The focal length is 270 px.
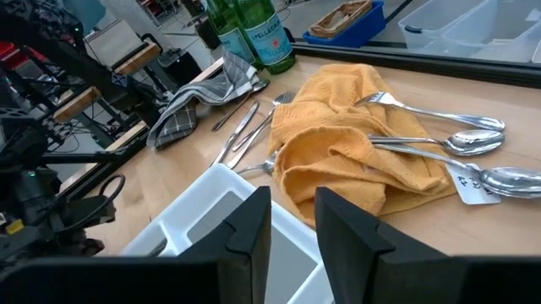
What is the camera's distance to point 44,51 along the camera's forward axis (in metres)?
0.513

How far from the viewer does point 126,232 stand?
498 millimetres

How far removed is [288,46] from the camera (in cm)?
65.5

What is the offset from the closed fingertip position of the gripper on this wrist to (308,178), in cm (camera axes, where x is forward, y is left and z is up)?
(18.7, -3.3, -1.0)

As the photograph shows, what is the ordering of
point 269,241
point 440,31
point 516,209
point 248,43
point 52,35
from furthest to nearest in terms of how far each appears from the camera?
1. point 440,31
2. point 248,43
3. point 52,35
4. point 516,209
5. point 269,241

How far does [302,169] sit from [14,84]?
214.7cm

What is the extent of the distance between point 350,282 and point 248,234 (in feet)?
0.108

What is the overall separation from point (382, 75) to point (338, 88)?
0.090m

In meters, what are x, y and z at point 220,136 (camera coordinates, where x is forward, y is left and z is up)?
(0.586, 0.100, 0.034)

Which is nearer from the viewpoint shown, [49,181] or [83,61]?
[49,181]

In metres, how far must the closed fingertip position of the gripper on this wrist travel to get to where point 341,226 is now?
0.031

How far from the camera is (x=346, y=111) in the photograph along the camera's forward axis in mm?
387

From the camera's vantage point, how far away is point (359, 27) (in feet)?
8.671

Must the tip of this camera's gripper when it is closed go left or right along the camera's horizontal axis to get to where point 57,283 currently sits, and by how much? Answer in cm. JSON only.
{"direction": "left", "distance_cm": 3.8}

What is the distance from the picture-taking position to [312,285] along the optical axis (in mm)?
252

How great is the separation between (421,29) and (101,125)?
2.289m

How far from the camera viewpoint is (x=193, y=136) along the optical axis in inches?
25.21

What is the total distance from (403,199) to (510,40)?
194.7 centimetres

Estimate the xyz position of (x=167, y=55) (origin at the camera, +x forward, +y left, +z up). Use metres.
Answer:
(2.635, 0.956, 0.931)

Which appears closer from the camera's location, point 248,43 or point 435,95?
point 435,95

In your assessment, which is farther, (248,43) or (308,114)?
(248,43)

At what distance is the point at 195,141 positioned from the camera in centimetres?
62.0

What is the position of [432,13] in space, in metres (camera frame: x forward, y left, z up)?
(1.966, -1.186, 0.997)

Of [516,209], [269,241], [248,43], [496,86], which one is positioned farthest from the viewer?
[248,43]

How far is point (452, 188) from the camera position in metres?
0.283

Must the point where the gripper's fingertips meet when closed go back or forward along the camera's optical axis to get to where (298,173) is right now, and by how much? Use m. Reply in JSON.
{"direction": "forward", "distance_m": 0.183}

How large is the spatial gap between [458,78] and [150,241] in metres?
0.507
